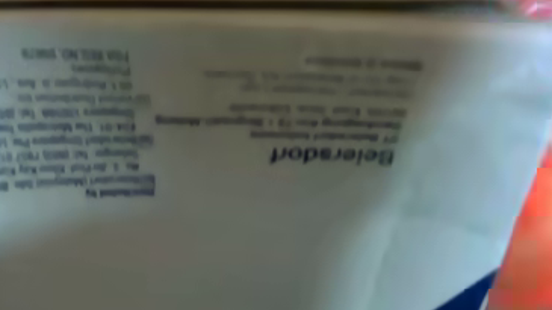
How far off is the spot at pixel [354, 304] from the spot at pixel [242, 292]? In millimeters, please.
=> That's roughly 14 mm.
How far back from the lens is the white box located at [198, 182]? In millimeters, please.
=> I'd say 54 mm.
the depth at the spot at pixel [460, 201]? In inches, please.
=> Somewhere near 2.4 in.
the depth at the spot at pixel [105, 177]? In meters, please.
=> Maybe 0.052 m.
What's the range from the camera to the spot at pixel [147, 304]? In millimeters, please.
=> The spot at pixel [147, 304] sits about 59 mm away.
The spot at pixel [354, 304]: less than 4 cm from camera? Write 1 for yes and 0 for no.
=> 0
